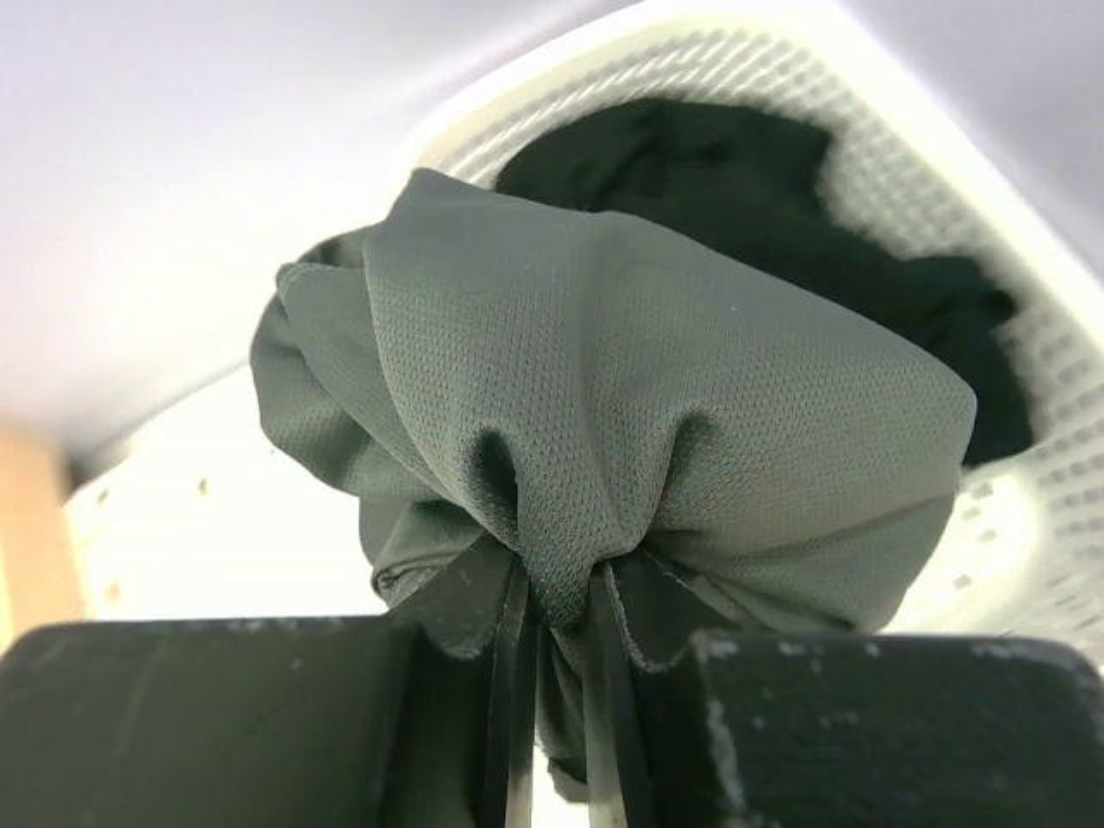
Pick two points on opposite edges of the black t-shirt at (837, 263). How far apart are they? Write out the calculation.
True span ~ 24.0 cm
Edges: (584, 116), (1011, 364)
Apparent span = sqrt((1011 - 584)**2 + (364 - 116)**2) = 494 px
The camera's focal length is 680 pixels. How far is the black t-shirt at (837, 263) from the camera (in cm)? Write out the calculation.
Depth = focal length * true span / apparent span = 680 * 24.0 / 494 = 33.0 cm
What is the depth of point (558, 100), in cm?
36.1
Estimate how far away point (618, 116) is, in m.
0.363
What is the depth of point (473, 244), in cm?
11.8
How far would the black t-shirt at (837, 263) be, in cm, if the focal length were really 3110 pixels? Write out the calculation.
Depth = focal length * true span / apparent span = 3110 * 24.0 / 494 = 151.1 cm
